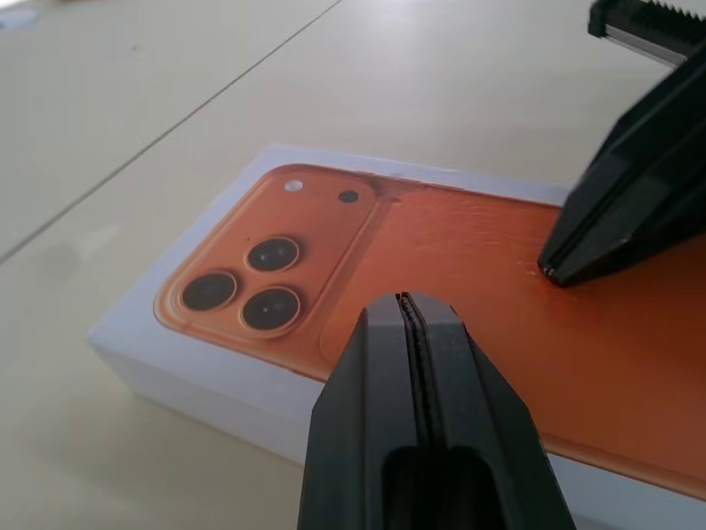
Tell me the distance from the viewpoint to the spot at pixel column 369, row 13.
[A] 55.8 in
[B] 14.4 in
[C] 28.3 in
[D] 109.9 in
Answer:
B
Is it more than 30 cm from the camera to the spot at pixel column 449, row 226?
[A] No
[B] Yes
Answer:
A
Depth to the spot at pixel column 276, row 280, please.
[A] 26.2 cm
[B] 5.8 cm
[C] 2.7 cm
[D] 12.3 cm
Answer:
D
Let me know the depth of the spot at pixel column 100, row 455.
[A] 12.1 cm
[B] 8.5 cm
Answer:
A
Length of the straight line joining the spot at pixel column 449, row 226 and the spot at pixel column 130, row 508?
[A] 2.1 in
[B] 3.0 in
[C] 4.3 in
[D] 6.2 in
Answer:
C
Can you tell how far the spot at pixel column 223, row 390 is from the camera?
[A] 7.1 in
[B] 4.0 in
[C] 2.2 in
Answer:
B
